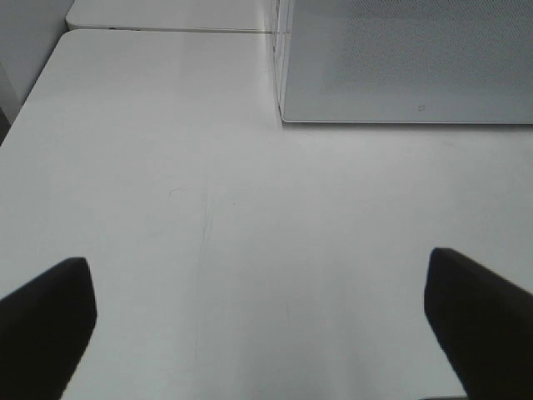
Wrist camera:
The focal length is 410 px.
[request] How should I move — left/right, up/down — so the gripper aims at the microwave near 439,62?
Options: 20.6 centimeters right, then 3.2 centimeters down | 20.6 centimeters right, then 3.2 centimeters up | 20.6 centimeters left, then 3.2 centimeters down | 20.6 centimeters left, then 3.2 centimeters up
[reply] 20.6 centimeters right, then 3.2 centimeters up
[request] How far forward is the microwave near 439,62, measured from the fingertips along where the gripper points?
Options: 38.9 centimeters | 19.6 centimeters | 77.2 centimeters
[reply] 38.9 centimeters
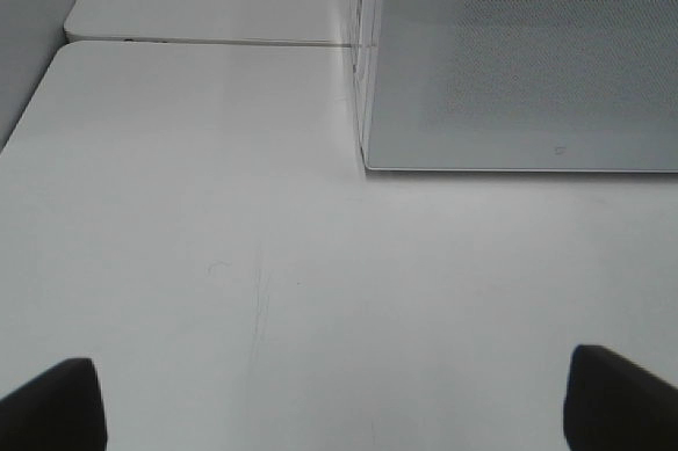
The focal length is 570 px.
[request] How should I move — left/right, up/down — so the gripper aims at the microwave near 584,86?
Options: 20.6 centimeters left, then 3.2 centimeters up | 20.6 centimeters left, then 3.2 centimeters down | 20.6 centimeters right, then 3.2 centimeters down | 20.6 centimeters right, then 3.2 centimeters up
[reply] 20.6 centimeters right, then 3.2 centimeters up
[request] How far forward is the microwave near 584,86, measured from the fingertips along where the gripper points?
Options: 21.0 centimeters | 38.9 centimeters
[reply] 38.9 centimeters
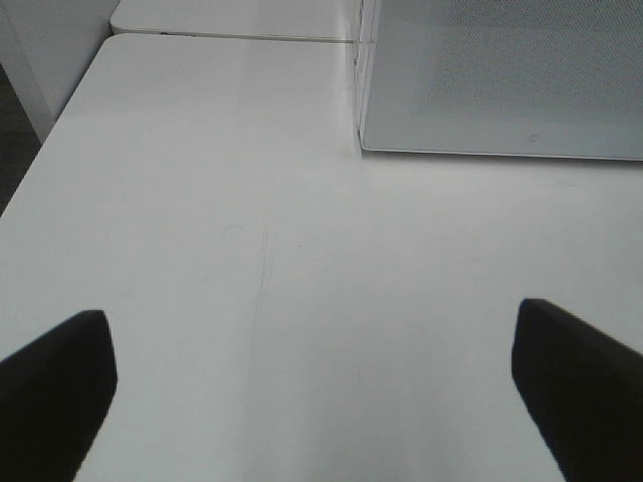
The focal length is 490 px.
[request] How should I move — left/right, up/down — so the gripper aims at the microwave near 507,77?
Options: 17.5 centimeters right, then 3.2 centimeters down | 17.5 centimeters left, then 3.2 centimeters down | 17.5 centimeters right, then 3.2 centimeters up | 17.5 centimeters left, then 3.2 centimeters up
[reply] 17.5 centimeters right, then 3.2 centimeters up
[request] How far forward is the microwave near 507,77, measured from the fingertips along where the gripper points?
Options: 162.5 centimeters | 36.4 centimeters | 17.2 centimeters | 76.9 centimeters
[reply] 36.4 centimeters
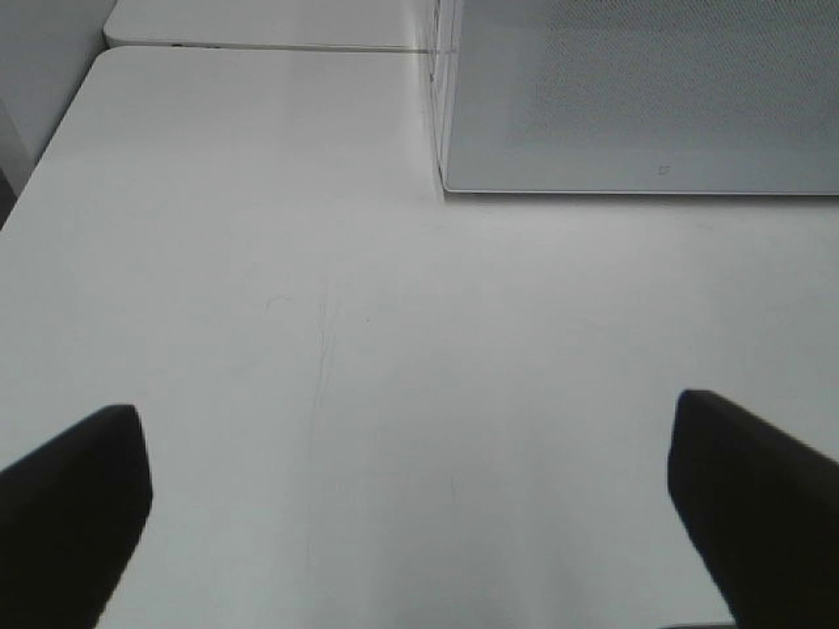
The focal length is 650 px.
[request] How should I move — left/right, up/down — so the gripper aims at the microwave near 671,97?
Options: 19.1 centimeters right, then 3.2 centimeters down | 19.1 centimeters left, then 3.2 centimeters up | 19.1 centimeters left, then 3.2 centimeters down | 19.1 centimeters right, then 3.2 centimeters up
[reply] 19.1 centimeters right, then 3.2 centimeters up
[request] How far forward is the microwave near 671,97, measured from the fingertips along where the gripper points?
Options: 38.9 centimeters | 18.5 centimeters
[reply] 38.9 centimeters
